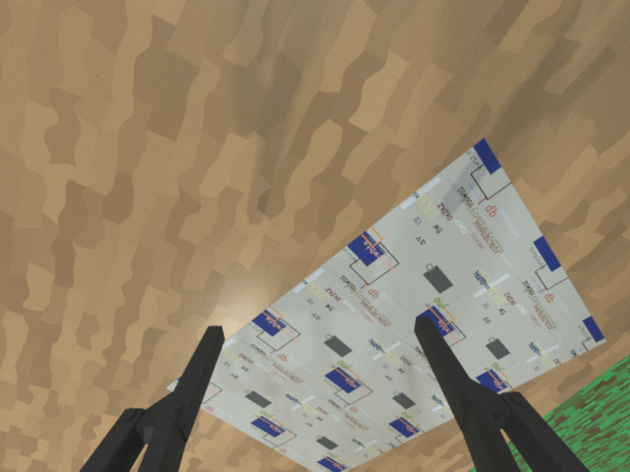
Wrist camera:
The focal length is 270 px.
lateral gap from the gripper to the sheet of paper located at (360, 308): 32mm right
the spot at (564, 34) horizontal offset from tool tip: 120mm right
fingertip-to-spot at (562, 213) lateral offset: 154mm right
